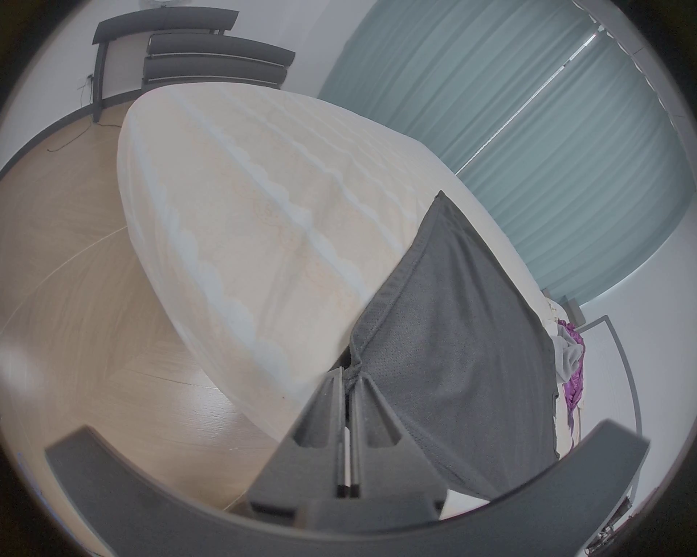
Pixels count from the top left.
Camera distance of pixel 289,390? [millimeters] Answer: Its depth is about 88 mm.
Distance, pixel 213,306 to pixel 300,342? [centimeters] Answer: Roughly 5.2 cm in a straight line.
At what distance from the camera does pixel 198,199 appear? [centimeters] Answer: About 10.1 cm from the camera.
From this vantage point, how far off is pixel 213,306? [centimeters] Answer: Estimated at 8.8 cm.
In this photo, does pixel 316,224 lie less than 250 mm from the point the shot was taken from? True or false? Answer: True.
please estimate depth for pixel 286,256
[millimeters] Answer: 115 mm.
